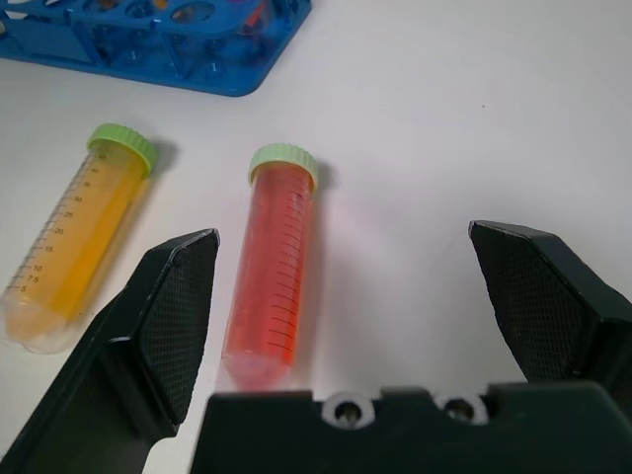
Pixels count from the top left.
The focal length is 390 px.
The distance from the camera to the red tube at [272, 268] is 0.164 meters.
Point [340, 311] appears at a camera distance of 0.165 meters.
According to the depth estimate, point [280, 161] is 0.187 meters from the camera.
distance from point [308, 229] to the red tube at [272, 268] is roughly 0.034 meters
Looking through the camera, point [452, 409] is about 0.055 meters away.
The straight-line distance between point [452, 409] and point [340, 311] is 0.111 meters.
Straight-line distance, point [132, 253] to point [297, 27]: 0.202 meters.
